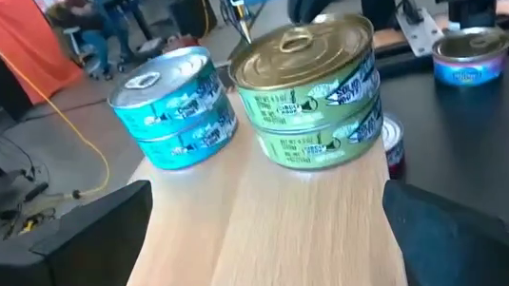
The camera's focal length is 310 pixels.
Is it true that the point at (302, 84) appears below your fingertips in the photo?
No.

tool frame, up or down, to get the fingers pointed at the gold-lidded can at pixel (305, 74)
Up.

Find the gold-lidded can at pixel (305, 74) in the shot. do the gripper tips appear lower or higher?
Lower.

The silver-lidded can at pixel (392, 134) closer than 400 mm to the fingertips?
Yes.

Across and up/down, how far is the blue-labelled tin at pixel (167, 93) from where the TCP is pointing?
60 mm to the left, 13 mm up.

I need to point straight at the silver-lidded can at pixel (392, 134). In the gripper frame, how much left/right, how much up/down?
159 mm to the right, 58 mm down.

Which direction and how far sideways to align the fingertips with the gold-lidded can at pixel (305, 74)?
23 mm to the right.

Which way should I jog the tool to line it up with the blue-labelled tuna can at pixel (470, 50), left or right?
Right.

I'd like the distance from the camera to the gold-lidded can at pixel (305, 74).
Approximately 161 mm.

